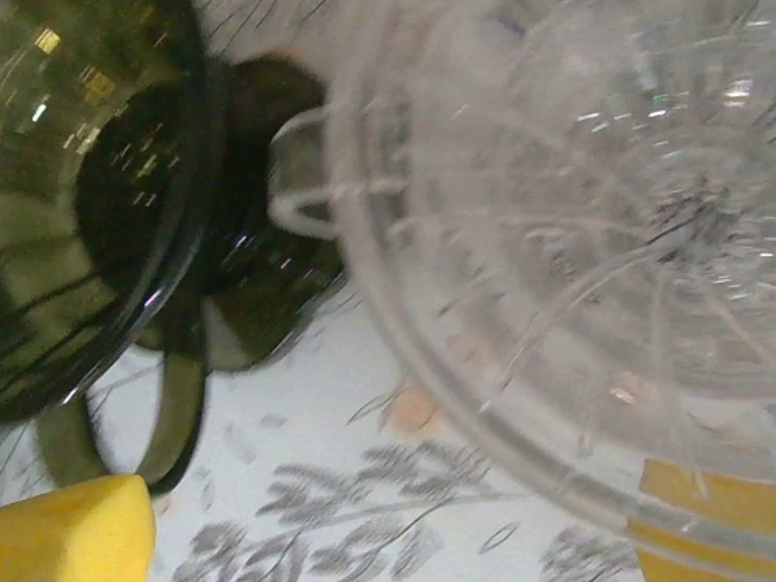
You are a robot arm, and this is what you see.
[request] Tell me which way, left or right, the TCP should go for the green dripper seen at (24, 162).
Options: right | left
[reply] left
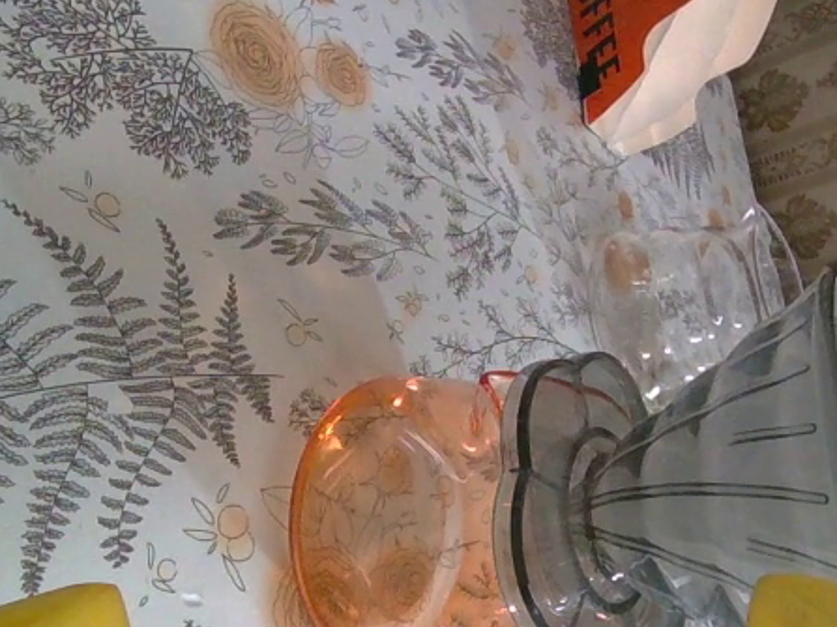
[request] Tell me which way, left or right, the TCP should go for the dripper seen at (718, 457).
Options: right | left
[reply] right
